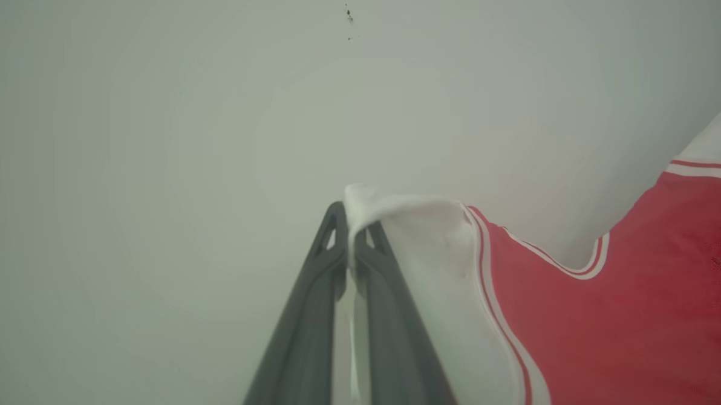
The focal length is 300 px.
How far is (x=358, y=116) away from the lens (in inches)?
10.35

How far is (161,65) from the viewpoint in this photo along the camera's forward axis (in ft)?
0.749

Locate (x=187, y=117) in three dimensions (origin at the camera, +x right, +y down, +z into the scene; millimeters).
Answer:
(-144, -70, 239)

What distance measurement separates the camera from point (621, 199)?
323mm

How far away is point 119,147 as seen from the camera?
0.234 meters

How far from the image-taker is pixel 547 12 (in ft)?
0.906

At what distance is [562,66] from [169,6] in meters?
0.364

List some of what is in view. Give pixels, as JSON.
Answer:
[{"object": "garment", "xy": [610, 318]}]

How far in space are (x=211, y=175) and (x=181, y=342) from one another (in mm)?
155

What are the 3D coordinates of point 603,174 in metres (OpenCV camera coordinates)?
(0.265, -0.031, 0.315)

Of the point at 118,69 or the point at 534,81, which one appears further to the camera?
the point at 534,81

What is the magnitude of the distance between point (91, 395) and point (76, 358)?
3.9 centimetres

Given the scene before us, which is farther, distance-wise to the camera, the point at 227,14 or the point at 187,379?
the point at 187,379

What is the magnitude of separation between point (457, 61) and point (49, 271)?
1.323ft

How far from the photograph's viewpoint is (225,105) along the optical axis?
242 millimetres

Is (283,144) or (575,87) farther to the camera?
(575,87)

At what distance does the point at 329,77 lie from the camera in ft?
0.830

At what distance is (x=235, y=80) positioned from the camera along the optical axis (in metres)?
0.240
